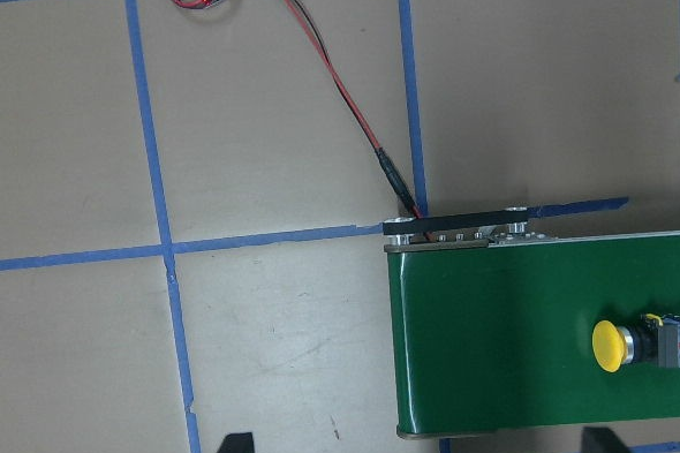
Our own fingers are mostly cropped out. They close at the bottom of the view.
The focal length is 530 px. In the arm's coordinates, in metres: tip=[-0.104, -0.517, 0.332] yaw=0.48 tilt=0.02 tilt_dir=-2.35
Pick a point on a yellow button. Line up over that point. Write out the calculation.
Yellow button: pixel (607, 340)
Spot straight below the gripper: (394, 284)
Offset right in the image ≈ 0.166 m
Offset up in the image ≈ -0.045 m
Image right, in the arm's axes = (cos(yaw), sin(yaw)) = (cos(0.48), sin(0.48)) = (0.887, 0.462)
Image up, in the arm's axes = (-sin(yaw), cos(yaw)) = (-0.462, 0.887)
Move = offset right × image right + offset up × image up = 0.166 × (0.887, 0.462) + (-0.045) × (-0.462, 0.887) = (0.168, 0.037) m
Target = tip + move = (-0.104, -0.517) + (0.168, 0.037) = (0.064, -0.480) m
Length of the move = √(0.168² + 0.037²) = 0.172 m
Lined up before the move (within 0.02 m)? 0.172 ≥ 0.02, so no
